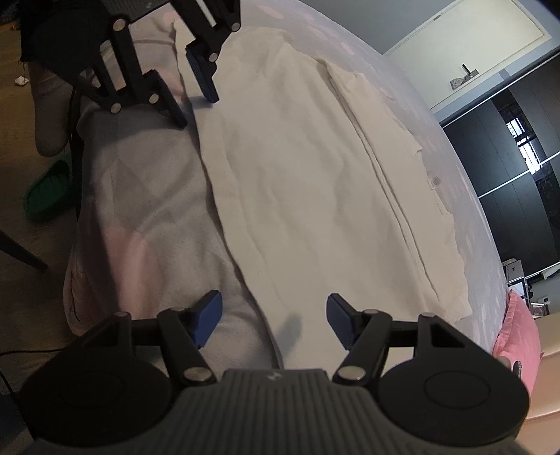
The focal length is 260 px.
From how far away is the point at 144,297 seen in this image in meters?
0.132

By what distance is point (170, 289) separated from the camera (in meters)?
0.140

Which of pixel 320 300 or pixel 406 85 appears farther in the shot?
pixel 406 85

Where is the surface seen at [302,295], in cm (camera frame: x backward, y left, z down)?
(-18.8, -2.0, 4.3)

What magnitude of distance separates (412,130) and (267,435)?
2.600ft

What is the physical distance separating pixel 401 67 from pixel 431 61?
35.4 centimetres

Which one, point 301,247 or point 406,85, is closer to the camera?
point 301,247

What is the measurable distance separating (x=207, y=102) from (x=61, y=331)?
594mm

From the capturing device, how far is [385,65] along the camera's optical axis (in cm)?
97.5

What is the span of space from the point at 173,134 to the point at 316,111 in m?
0.199

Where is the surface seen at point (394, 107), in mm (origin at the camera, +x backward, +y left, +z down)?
(-621, -335, -362)

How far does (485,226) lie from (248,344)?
1.452 metres

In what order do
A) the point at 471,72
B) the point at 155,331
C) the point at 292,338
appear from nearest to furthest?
the point at 155,331, the point at 292,338, the point at 471,72

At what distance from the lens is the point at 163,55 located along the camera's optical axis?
0.196 metres

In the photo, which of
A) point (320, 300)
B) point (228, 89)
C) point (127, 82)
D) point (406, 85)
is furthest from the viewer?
point (406, 85)

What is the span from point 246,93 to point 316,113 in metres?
0.105

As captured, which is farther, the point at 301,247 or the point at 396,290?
the point at 396,290

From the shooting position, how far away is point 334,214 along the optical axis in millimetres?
243

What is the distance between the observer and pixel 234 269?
0.545 feet

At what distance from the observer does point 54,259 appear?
1.540 ft

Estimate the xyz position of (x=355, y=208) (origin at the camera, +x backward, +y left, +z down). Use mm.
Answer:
(-269, -85, -30)

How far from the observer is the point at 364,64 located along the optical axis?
26.19 inches

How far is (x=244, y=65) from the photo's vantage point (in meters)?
0.257
